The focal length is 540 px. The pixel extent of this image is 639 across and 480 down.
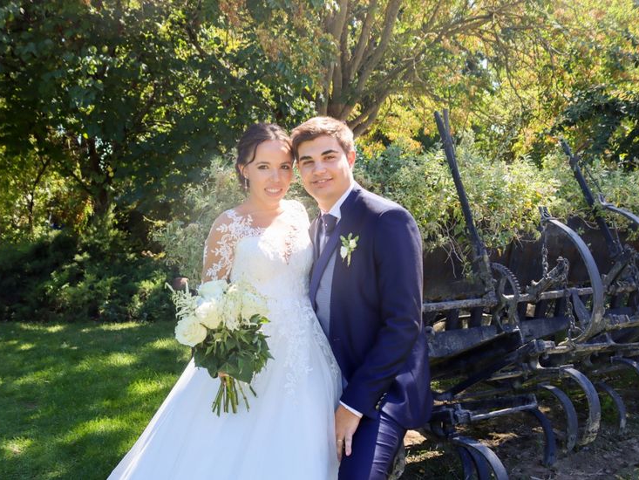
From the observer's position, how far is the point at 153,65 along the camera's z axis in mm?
7643

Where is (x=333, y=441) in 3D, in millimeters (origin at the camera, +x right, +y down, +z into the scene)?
(56, 829, 2231)

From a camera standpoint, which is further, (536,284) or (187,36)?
(187,36)

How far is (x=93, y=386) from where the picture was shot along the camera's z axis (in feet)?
17.1

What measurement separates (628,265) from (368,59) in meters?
6.84

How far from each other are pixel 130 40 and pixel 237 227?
6044mm

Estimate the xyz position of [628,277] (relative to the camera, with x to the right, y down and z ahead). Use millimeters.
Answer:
(2212, 272, 3988)

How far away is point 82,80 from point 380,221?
17.9 ft

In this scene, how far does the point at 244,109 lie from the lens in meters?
7.03

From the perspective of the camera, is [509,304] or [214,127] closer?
[509,304]

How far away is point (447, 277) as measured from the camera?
3291 millimetres

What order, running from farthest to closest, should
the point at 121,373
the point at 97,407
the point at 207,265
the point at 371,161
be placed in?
1. the point at 121,373
2. the point at 97,407
3. the point at 371,161
4. the point at 207,265

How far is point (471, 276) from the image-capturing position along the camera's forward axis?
128 inches

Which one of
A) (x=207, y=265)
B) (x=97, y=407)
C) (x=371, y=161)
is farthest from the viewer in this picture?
(x=97, y=407)

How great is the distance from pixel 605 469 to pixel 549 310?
1177 mm

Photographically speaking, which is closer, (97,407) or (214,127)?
(97,407)

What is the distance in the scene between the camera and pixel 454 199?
10.5 feet

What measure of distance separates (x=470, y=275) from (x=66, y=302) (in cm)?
682

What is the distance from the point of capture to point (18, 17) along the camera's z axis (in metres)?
6.88

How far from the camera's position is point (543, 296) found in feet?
10.9

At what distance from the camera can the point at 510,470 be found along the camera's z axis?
376 cm

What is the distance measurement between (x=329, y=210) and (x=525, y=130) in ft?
29.5

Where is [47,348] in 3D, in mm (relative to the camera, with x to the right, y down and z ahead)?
(-3350, 1337, 6467)
